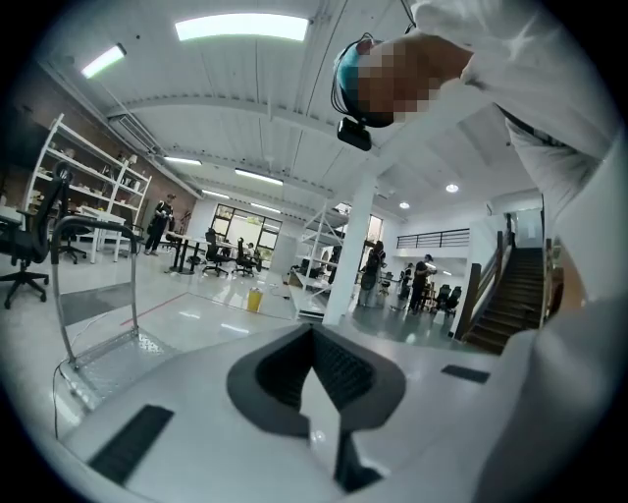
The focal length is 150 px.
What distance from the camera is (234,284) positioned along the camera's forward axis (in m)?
3.023

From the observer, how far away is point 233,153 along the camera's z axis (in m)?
2.771

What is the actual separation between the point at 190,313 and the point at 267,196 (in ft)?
14.251

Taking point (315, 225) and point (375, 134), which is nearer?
point (375, 134)

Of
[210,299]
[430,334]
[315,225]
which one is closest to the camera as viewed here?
[210,299]

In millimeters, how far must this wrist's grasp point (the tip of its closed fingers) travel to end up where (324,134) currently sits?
2309

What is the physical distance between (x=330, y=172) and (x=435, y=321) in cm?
424.4

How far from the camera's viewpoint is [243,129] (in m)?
2.006

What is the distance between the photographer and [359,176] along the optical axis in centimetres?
241.4

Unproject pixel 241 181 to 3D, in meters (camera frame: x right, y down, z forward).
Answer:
(-2.193, -2.165, 4.002)

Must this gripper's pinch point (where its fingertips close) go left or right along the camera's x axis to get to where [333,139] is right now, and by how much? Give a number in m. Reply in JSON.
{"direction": "right", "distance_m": 0.258}

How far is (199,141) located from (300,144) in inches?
92.58

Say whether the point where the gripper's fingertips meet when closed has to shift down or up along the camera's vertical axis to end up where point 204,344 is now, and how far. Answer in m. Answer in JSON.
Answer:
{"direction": "down", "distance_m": 0.746}

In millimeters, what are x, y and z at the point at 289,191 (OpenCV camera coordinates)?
(-718, -1827, 4198)

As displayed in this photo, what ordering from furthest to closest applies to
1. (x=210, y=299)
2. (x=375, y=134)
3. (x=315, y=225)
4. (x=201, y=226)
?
(x=201, y=226), (x=315, y=225), (x=210, y=299), (x=375, y=134)

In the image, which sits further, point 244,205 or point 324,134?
point 244,205

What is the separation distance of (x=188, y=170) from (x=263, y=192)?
8.603 ft

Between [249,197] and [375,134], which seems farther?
[249,197]

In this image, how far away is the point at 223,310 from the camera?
1720 mm

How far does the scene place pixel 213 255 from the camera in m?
3.135

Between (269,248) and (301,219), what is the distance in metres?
1.613

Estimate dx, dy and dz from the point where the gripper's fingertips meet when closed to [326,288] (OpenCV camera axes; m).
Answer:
(0.184, 0.515, 2.190)

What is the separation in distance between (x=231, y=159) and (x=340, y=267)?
11.741 ft

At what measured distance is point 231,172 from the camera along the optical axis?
11.657 feet

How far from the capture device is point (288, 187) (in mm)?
3975

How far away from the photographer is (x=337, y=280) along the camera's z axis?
2200mm

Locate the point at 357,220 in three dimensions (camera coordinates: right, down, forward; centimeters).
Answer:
(67.2, -49.3, 221.4)
